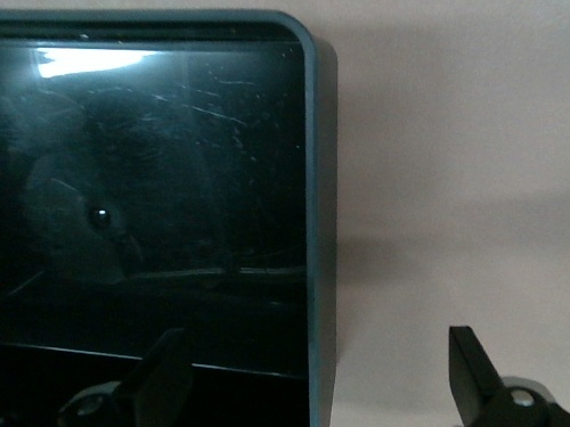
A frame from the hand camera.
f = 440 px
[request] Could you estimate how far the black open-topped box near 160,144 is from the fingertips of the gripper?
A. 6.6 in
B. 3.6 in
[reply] A.
